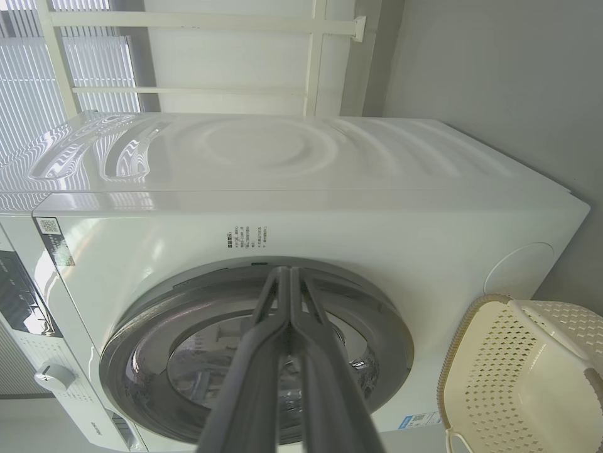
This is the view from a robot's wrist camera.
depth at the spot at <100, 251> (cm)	32.1
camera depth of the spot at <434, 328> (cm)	49.0
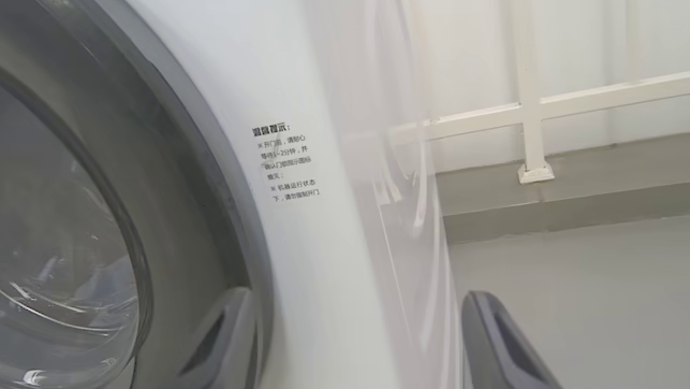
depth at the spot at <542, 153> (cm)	107.7
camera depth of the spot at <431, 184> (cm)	64.2
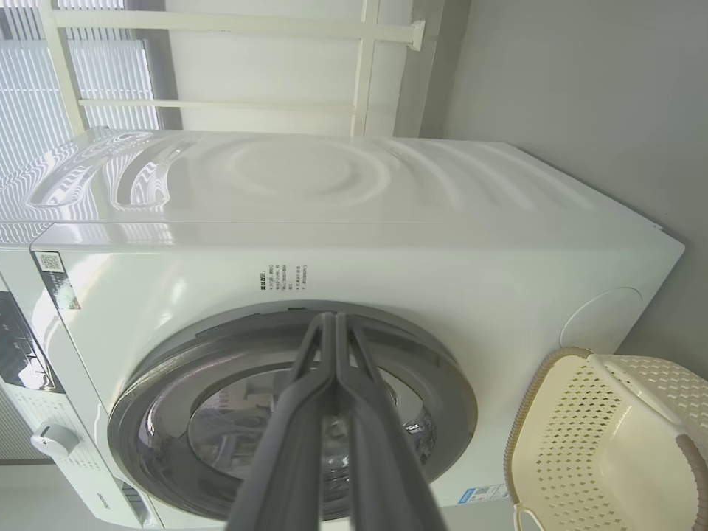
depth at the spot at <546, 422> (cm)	51.7
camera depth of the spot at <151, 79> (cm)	93.8
